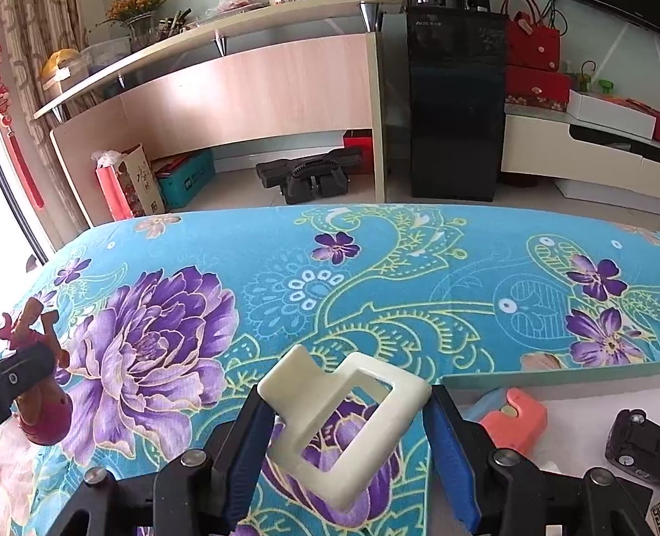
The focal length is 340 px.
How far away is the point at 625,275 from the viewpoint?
236 millimetres

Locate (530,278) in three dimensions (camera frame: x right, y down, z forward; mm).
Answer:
(169, 5, 253)

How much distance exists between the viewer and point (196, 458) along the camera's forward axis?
0.234 ft

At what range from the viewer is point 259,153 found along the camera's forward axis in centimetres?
160.3

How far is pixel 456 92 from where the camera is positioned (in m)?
0.970

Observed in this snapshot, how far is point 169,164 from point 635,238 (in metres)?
1.668

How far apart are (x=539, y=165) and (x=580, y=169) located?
0.185 meters

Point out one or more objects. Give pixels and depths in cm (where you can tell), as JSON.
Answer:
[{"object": "black toy car", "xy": [649, 449]}, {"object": "shallow white tray", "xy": [598, 375], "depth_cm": 15.5}]

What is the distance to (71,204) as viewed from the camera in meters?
1.164

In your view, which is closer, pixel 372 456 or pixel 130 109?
pixel 372 456

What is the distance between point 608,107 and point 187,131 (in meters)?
1.776

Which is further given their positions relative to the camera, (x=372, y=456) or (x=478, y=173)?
(x=478, y=173)

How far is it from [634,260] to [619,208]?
1.323m

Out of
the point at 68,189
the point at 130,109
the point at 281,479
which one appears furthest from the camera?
the point at 130,109

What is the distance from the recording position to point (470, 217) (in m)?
0.325

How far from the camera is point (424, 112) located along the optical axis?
1.044 metres

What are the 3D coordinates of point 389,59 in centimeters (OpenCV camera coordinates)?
(22.4, -83.7, 116.9)

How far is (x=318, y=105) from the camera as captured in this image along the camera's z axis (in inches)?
49.33
